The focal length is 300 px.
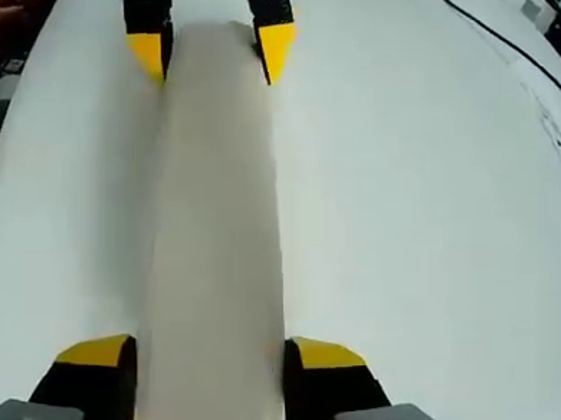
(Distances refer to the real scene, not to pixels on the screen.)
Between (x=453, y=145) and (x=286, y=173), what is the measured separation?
0.139 metres

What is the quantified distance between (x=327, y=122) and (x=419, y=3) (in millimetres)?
313

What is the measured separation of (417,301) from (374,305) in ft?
0.092

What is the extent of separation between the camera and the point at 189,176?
10.9cm

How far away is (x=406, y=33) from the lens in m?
0.264

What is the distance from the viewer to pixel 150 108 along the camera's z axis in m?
0.170

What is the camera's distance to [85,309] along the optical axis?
4.63 inches

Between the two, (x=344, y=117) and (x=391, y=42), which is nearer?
(x=344, y=117)

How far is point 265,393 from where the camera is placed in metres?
0.089

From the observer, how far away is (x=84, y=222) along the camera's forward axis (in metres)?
0.134

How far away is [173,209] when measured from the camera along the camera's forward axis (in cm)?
10.3

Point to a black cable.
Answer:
[517, 48]

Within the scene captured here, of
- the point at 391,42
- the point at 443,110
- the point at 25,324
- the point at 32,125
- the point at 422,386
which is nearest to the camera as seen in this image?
the point at 25,324

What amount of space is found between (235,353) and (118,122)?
15.0 cm

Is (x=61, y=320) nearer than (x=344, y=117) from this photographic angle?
Yes

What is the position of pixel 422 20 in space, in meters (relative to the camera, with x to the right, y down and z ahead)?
(0.188, -0.221, 0.290)

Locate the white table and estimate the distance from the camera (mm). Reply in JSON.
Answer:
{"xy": [432, 189], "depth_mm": 181}

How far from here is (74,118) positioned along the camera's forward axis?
15.9 cm

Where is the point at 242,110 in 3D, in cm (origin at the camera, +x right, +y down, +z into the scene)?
(-1.6, -4.4, 12.7)
